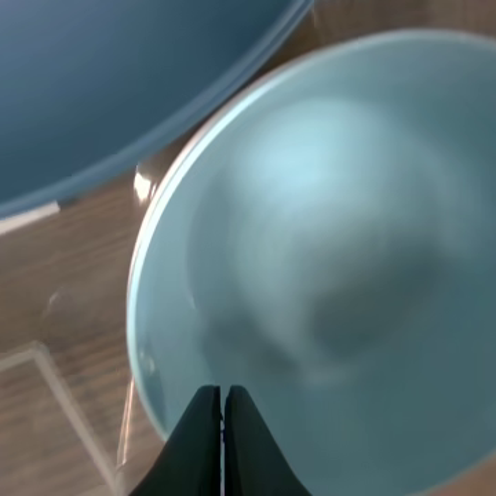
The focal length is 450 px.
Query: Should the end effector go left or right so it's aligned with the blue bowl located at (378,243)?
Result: Pretty sure it's right.
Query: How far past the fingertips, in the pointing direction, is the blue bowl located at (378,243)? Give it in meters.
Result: That'd be 0.072 meters.
